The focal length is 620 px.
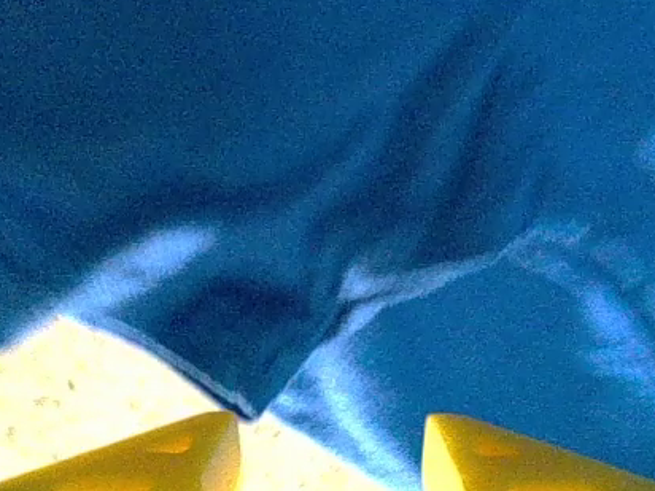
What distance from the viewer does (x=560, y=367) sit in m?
0.22

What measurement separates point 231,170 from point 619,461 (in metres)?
0.22

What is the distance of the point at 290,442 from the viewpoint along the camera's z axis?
216 millimetres

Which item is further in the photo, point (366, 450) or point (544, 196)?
point (366, 450)

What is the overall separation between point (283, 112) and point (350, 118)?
0.051 ft

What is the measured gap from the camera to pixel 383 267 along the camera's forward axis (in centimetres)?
15.6

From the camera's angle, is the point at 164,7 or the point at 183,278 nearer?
the point at 164,7

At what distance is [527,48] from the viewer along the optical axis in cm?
14.1

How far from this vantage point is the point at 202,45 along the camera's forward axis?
12.3 centimetres

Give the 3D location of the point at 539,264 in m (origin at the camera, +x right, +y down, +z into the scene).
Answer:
(0.062, 0.005, 0.182)

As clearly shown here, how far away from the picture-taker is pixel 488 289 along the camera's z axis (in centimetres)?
18.8

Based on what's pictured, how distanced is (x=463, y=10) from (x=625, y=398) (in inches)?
6.72

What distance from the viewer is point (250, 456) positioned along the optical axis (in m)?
0.22

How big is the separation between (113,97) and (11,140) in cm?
2.2

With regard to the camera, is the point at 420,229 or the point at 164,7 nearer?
the point at 164,7

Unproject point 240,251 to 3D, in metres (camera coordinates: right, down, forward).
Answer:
(-0.020, 0.001, 0.144)

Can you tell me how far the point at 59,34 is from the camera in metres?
0.12

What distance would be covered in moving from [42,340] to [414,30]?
12.3cm

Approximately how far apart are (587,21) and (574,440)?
6.75 inches

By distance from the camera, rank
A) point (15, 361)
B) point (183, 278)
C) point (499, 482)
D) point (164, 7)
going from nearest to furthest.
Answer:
1. point (499, 482)
2. point (164, 7)
3. point (183, 278)
4. point (15, 361)

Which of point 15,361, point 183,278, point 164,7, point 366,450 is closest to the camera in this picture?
point 164,7

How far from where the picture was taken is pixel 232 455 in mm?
83

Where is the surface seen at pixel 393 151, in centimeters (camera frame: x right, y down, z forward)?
(1.6, -2.2, 14.6)
